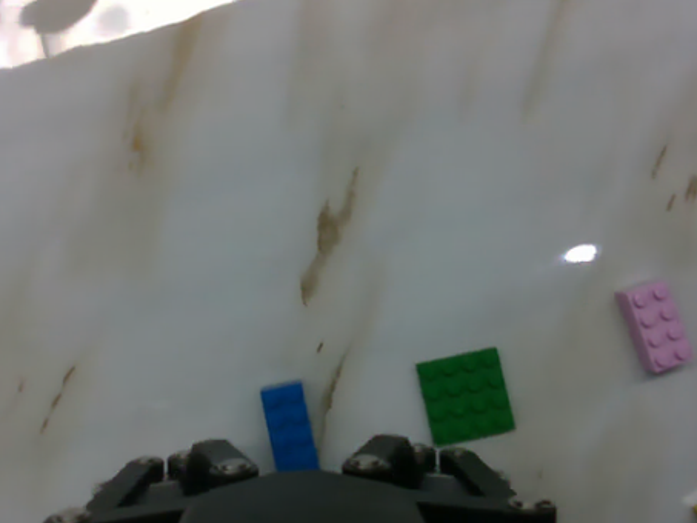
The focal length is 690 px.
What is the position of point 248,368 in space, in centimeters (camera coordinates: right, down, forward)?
(-3.8, 4.1, 26.5)

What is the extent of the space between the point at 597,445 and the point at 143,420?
0.175 m

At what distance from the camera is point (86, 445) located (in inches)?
10.21

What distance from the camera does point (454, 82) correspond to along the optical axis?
273 millimetres

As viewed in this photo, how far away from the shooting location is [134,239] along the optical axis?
0.857ft

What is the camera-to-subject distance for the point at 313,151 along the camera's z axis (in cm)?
26.8

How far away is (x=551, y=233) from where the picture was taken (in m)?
0.276

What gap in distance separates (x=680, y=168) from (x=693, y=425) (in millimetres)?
100

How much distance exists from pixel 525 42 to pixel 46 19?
18.4cm

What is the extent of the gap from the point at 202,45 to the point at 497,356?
0.165 meters

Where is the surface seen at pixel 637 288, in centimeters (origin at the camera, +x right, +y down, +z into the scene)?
(10.9, 1.0, 27.1)

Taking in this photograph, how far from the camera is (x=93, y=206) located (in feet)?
0.852

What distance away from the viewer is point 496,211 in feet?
0.900

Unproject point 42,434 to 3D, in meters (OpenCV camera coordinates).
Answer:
(-0.115, 0.065, 0.258)

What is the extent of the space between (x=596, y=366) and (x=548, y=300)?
0.032 metres

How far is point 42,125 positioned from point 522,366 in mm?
206

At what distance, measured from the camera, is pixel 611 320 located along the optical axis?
0.277 m

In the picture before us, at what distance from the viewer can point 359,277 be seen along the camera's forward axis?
269mm
